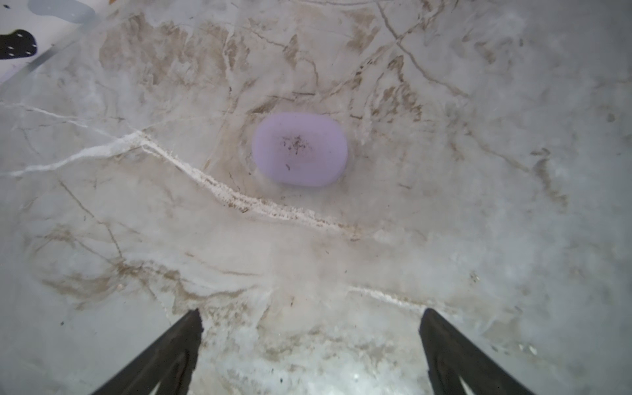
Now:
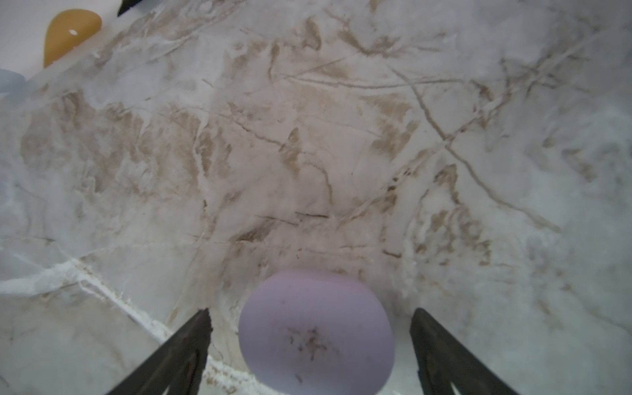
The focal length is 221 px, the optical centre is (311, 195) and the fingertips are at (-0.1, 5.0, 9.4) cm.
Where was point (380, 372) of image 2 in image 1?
[337, 161]
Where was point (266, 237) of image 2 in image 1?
[272, 109]
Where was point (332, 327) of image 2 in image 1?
[310, 135]
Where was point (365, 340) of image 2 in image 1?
[329, 142]
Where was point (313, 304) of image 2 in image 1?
[299, 123]
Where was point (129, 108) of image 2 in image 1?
[177, 24]
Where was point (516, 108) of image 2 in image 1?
[447, 15]
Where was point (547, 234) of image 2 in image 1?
[459, 99]
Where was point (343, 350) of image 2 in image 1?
[315, 147]
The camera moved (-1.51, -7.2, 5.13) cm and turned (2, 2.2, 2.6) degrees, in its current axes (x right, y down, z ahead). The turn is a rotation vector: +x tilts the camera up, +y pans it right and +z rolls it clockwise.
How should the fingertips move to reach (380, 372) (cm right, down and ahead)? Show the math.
Same point in image 1: (337, 161)
Lens distortion: small
Corrected for the turn = (337, 161) rotated by (-2, -2.2, -2.6) degrees = (327, 168)
Disparity in y = 168 - 372 = -204 px
Pixels from centre = 168 - 195 = -27 px
Depth = (focal length × move down - pixels from centre × move ahead) / disparity = (221 × (-7.2) - (-27) × 5.13) / (-204) = (-1591.2 - (-138.51)) / (-204) = -1452.69 / (-204) = 7.1 cm
Right of the camera ≈ 2.2 cm
Down from the camera ≈ 5.3 cm
Offset = (right, down, depth) - fingertips = (2.2, 5.3, 7.1) - (-0.1, 5.0, 9.4) = (2.3, 0.3, -2.3) cm
Between the fingers? maybe
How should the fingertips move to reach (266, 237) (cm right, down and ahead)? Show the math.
Same point in image 1: (272, 109)
Lens distortion: small, but non-square pixels can throw off triangulation
Estimated depth ≈ 11.3 cm
Right of the camera = (x - centre x) × depth / focal length = (266 - 311) × 11.3 / 221 = -2.3 cm
Down from the camera = (y - centre y) × depth / focal length = (237 - 195) × 11.3 / 221 = 2.1 cm
Offset = (right, down, depth) - fingertips = (-2.3, 2.1, 11.3) - (-0.1, 5.0, 9.4) = (-2.2, -2.9, 1.9) cm
Between the fingers? no
